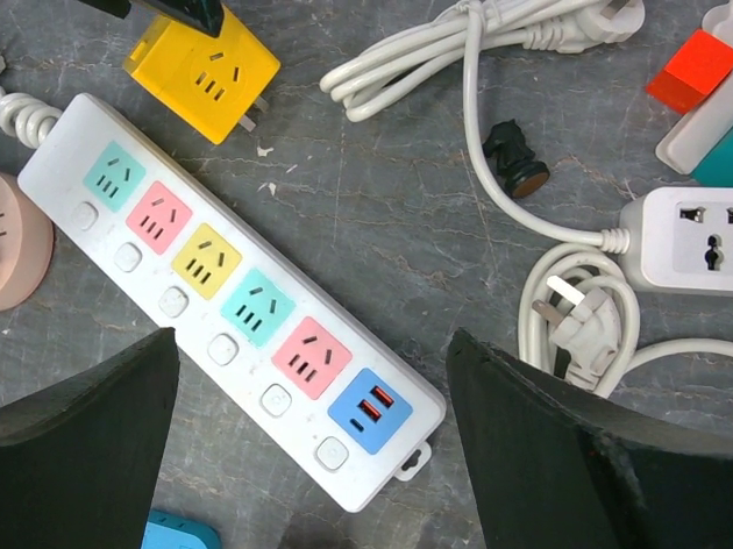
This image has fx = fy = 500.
Which side of centre, left or right, is the only one the white plug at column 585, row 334 is present in?
Right.
Pushing the white plug leftward: does that bring it nearer the image centre?
Yes.
